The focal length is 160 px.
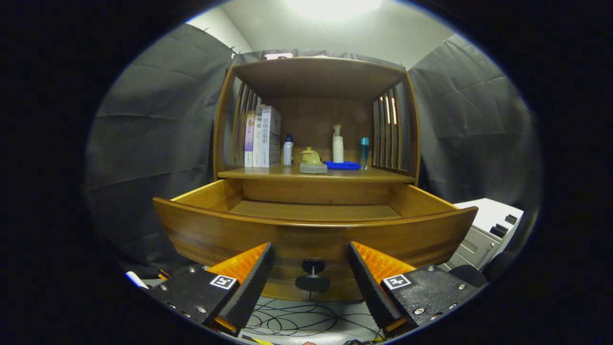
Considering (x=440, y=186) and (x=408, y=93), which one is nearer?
(x=408, y=93)

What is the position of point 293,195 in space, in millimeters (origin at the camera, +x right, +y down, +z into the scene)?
(-54, 60, 483)

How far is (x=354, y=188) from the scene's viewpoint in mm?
469

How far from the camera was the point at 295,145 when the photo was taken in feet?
2.283

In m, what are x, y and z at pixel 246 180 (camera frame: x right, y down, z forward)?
(-0.207, 0.007, 0.476)

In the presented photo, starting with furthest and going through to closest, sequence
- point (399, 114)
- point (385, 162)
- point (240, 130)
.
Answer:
point (385, 162)
point (240, 130)
point (399, 114)

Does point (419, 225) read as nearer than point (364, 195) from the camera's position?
Yes

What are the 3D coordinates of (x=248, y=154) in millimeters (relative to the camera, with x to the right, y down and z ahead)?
(-226, -104, 535)

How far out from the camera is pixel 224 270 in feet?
0.277

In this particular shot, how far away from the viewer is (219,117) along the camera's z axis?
13.20 inches

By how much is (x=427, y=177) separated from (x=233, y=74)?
1.327 m

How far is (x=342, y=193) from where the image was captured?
1.558ft

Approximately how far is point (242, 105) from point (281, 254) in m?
0.544

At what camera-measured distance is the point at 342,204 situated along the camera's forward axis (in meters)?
0.483

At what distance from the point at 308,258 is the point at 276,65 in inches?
21.06

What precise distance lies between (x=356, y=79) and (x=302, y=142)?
1.285ft

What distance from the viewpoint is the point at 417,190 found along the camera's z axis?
310mm

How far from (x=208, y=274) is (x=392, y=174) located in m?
0.489

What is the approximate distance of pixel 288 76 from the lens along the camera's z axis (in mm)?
423

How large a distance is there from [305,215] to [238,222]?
0.260 meters

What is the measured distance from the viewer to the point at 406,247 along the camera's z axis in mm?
150

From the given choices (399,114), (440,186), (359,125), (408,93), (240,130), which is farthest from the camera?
(440,186)

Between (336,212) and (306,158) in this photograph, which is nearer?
(336,212)
